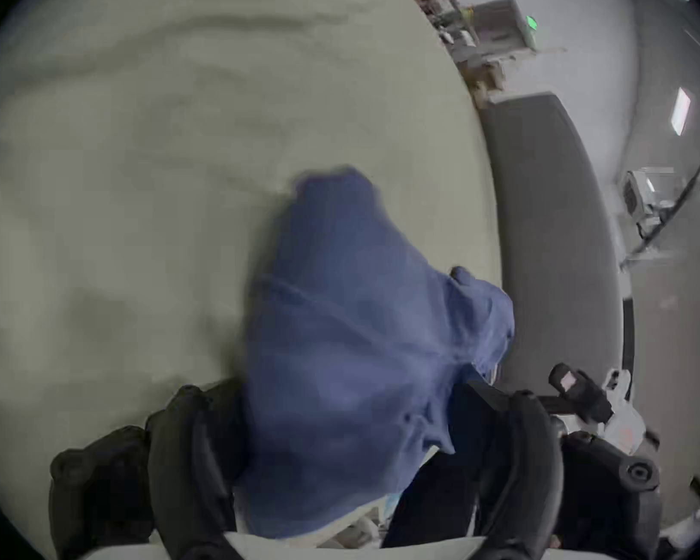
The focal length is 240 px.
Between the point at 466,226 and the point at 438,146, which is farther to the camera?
the point at 466,226

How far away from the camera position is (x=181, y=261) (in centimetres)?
7.1

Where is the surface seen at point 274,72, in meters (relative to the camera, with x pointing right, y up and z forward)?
(-0.043, 0.113, 0.098)

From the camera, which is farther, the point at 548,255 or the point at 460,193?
the point at 548,255

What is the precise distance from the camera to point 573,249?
0.633 meters

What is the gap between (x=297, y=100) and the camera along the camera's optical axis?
11.2 centimetres

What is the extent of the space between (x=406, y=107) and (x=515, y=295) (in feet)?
2.629

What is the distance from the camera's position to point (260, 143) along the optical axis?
96 mm

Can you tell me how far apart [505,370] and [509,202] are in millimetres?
675

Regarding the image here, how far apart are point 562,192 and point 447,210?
33.61 inches

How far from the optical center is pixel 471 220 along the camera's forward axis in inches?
17.07

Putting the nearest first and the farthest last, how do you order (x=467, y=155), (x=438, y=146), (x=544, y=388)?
(x=438, y=146)
(x=467, y=155)
(x=544, y=388)

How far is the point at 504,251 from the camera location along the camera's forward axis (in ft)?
2.703

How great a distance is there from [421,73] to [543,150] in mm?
917

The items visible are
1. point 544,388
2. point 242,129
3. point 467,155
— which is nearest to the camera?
point 242,129

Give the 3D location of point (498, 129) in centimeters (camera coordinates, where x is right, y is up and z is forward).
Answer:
(74.8, 76.2, 93.2)

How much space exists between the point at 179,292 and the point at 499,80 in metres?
6.864

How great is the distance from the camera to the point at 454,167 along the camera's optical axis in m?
0.364

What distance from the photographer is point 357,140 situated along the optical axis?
0.153 meters

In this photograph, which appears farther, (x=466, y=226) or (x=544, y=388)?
(x=544, y=388)

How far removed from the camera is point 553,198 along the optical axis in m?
0.712

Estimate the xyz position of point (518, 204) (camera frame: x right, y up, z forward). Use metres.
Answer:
(0.692, 0.310, 0.815)

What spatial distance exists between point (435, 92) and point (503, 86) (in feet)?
23.609
